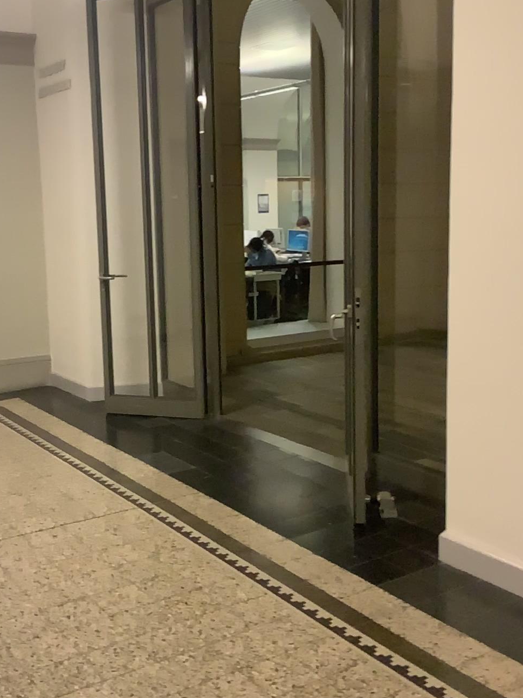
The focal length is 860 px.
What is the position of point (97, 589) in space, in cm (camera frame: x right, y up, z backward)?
(-66, -97, -350)

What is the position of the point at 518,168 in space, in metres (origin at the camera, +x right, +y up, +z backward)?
(0.97, 0.68, -3.27)

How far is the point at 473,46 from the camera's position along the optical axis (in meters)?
3.32

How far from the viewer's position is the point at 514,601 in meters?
3.39

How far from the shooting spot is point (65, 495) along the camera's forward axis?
4577 millimetres

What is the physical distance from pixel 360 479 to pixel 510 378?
1560 millimetres

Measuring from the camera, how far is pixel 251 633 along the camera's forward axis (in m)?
3.15

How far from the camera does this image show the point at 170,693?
2.76 m

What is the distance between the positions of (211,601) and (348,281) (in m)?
2.15

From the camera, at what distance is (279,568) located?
3690 millimetres

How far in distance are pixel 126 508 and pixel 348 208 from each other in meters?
2.02

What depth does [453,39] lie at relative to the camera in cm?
339

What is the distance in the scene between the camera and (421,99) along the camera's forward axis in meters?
4.82

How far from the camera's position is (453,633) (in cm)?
314

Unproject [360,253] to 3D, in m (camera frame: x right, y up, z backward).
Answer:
(0.55, 0.53, -4.76)
